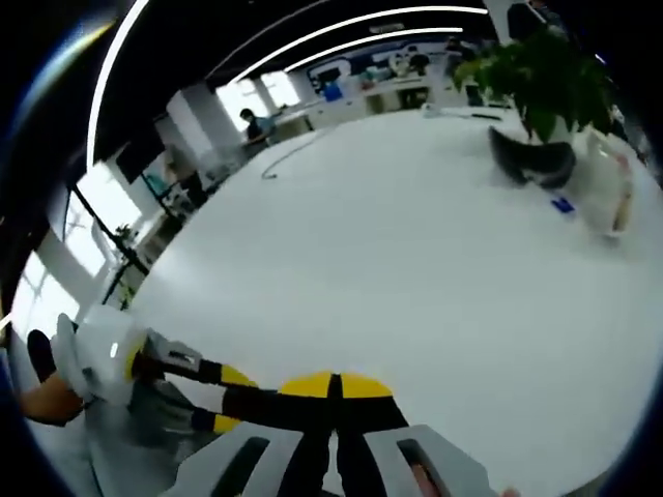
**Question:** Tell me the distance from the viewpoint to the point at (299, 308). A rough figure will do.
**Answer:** 0.27 meters

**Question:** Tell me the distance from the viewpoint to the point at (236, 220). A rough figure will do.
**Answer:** 0.55 meters

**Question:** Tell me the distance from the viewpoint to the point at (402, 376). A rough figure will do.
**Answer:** 0.17 meters

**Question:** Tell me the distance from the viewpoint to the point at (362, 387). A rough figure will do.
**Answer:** 0.09 meters

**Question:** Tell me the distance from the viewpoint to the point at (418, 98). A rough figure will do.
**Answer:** 2.29 meters

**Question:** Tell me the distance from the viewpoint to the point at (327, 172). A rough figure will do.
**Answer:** 0.52 meters

